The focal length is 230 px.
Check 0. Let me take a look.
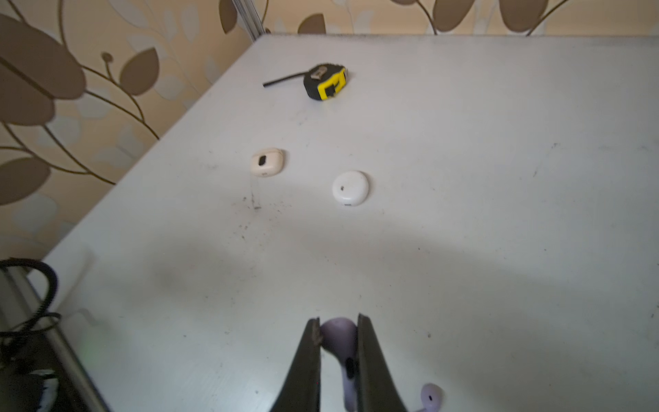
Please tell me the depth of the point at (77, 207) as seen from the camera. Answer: 18.8in.
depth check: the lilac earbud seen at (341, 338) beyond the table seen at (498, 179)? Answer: No.
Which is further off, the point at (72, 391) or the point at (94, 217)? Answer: The point at (94, 217).
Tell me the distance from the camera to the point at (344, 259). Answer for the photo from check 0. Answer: 11.1in.
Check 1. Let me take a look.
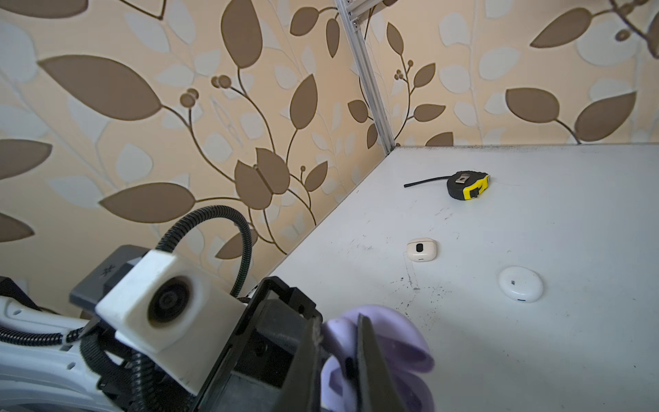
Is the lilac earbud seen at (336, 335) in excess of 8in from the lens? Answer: No.
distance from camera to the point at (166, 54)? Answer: 17.8in.
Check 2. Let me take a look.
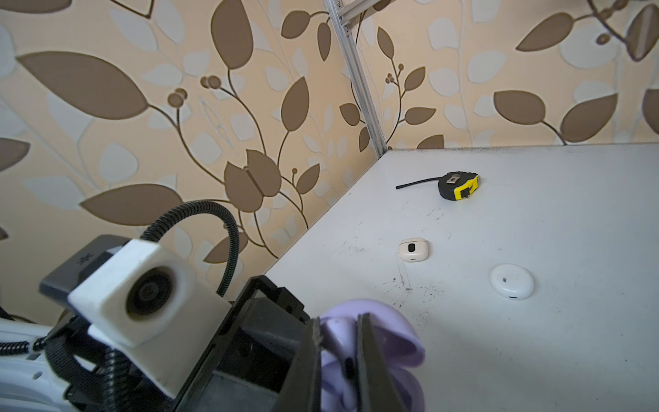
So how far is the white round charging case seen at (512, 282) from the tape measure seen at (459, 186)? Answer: 8.5in.
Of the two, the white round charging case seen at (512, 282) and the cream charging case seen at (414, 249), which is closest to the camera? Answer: The white round charging case.
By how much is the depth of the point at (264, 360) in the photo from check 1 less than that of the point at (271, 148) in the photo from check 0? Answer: 10.8in.
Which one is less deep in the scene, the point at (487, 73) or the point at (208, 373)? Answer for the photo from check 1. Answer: The point at (208, 373).
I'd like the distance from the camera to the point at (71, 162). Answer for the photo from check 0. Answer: 17.8in.
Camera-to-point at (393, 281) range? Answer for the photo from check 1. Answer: 16.9in.
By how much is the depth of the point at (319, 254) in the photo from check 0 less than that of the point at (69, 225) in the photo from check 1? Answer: 4.5in.
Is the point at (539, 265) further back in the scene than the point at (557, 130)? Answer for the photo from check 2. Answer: No.
